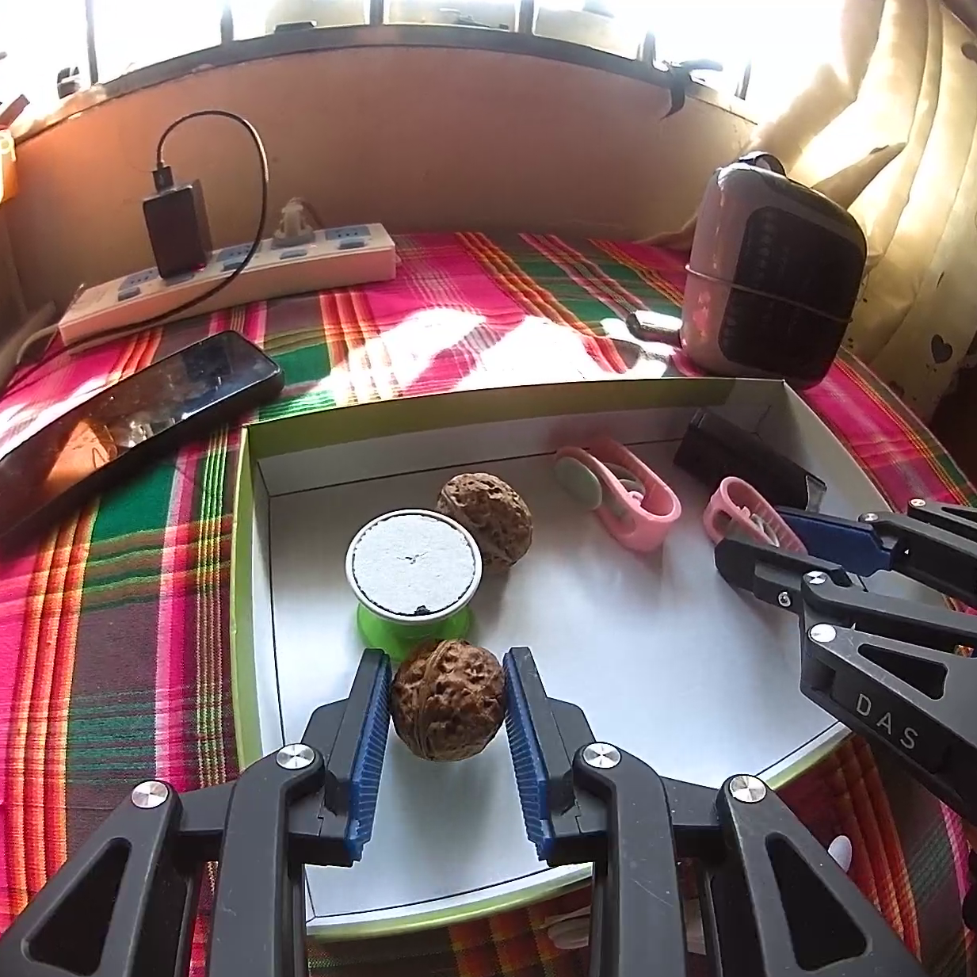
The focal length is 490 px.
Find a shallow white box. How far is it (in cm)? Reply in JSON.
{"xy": [643, 635], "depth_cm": 14.6}
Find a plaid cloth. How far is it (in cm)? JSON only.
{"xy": [49, 635], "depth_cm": 13.4}
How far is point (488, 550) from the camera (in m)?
0.142
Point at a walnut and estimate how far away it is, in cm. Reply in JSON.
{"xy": [485, 517], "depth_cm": 14.0}
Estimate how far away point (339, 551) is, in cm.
16.0
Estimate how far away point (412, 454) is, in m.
0.174
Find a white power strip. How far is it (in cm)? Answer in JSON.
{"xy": [326, 265], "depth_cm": 28.5}
